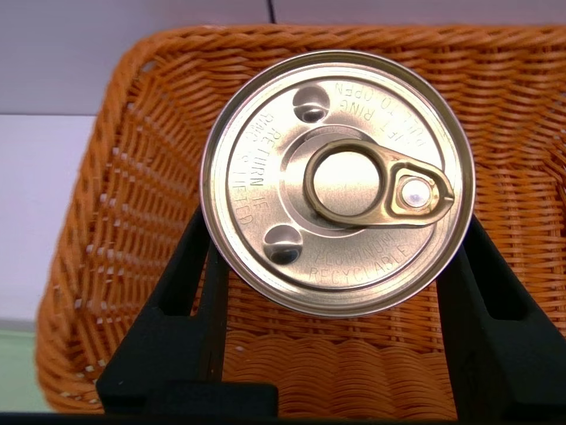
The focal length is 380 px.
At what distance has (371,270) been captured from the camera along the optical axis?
92mm

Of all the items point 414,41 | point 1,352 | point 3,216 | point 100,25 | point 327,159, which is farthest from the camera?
point 3,216

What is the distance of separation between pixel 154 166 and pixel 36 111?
16.5 cm

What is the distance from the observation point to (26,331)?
0.253m

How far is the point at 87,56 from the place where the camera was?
10.09 inches

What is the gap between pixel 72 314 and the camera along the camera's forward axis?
16.9 centimetres

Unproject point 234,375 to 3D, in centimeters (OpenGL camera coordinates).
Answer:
(-2.4, -8.1, -19.0)

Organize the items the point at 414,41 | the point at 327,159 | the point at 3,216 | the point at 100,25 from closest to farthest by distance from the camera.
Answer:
the point at 327,159
the point at 414,41
the point at 100,25
the point at 3,216

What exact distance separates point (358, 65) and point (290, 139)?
0.086 ft

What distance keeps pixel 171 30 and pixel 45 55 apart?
99mm

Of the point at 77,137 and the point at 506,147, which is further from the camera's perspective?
the point at 77,137

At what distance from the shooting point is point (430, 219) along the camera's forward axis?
0.295ft

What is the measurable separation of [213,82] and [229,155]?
16.1 cm

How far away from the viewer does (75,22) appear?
0.752 ft

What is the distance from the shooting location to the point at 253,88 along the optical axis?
9.9 centimetres

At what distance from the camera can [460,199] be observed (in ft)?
0.307

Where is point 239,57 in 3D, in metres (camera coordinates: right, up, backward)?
(-0.025, 0.091, -0.226)

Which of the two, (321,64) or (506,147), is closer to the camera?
(321,64)

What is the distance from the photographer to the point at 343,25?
215mm

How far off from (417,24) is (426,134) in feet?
0.484

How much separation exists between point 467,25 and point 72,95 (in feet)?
0.913

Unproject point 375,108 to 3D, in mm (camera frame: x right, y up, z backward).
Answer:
(24, 27, -97)

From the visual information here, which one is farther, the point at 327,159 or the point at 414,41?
the point at 414,41
